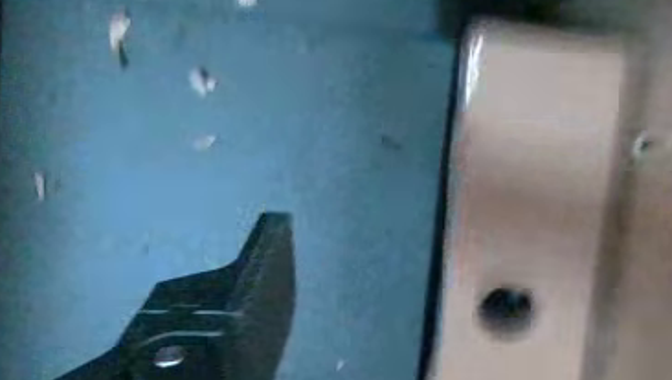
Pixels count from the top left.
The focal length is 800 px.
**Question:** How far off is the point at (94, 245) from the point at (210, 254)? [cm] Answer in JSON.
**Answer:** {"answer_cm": 4.4}

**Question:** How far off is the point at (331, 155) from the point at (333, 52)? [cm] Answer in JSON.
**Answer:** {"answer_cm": 3.8}

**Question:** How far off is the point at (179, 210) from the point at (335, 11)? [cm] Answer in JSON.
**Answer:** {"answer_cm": 9.6}

